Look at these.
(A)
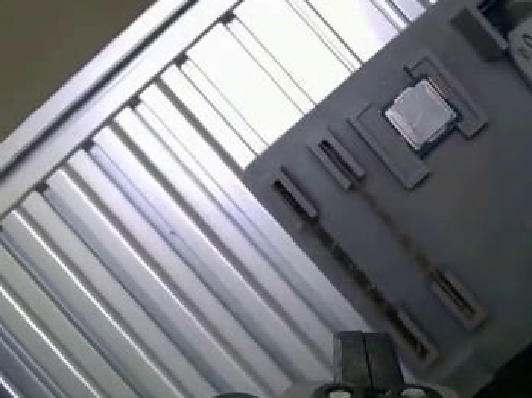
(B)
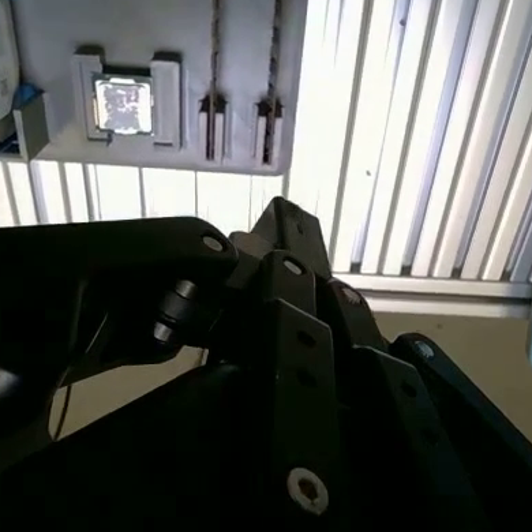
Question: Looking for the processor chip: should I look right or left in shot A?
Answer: Right.

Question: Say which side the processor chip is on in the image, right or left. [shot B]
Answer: Left.

